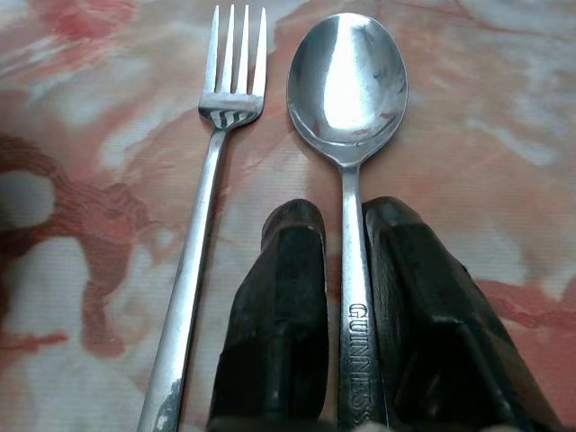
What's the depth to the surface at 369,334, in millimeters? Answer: 83 mm
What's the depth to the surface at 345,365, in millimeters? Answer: 81 mm
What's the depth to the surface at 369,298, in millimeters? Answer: 88 mm
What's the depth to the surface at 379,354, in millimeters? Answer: 76 mm
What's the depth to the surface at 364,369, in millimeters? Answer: 79 mm
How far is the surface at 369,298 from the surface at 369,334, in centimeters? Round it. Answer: 1 cm
